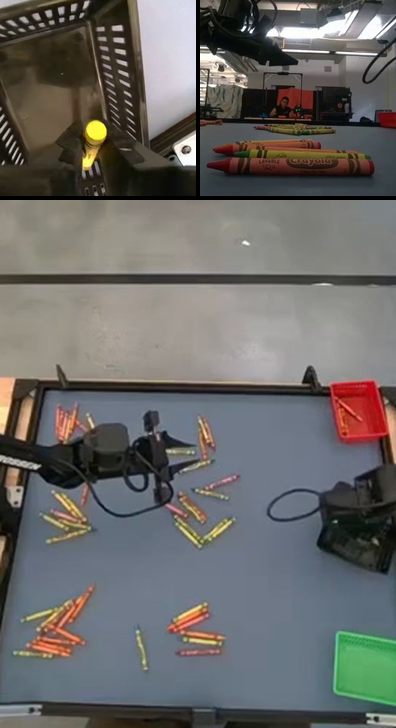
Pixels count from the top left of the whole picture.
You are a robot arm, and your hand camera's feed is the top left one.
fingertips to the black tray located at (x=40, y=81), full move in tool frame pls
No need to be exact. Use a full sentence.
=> The move that takes the tool tip to the black tray located at (x=40, y=81), in its own frame, is 0.04 m left, 0.02 m up and 0.05 m forward.
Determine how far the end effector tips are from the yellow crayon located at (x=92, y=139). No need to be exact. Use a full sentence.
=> The yellow crayon located at (x=92, y=139) is located 0.03 m from the end effector's fingertips.
